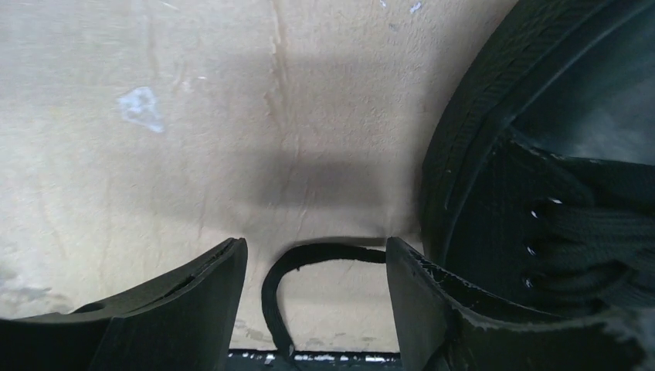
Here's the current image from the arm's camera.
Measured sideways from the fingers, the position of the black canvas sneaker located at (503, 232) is 6.3 centimetres to the right.
